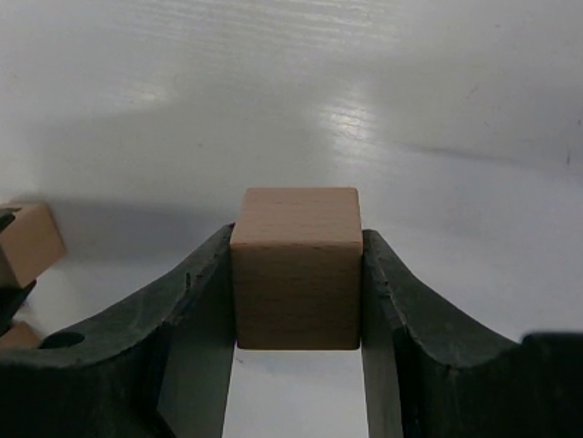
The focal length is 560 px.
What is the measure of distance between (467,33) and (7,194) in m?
0.235

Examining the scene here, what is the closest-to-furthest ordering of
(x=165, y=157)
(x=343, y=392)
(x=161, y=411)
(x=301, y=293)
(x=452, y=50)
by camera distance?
(x=161, y=411)
(x=301, y=293)
(x=452, y=50)
(x=165, y=157)
(x=343, y=392)

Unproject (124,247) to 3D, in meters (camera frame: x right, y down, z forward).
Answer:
(-0.080, 0.013, 0.272)

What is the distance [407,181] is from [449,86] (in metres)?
0.039

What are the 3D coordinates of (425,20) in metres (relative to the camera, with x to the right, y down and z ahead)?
(0.044, -0.065, 0.176)

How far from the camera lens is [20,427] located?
0.164 feet

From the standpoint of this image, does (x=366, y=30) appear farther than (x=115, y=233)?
No

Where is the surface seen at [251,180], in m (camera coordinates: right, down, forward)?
(-0.016, -0.016, 0.228)

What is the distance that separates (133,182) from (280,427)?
142 millimetres

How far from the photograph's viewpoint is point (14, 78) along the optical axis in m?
0.250

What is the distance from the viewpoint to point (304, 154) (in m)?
0.214

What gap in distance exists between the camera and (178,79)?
22.0 cm

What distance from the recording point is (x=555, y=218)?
0.189 m

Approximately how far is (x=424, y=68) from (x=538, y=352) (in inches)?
6.42

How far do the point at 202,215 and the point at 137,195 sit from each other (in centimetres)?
3.3

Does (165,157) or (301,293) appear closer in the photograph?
(301,293)

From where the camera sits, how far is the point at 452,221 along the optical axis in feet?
0.671

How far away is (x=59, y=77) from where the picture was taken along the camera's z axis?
0.241 m

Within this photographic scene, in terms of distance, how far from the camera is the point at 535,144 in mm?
181

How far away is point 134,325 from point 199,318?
0.052ft

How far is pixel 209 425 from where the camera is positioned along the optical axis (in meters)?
0.112

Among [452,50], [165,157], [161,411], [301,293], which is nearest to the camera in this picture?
[161,411]

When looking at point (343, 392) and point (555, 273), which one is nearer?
point (555, 273)
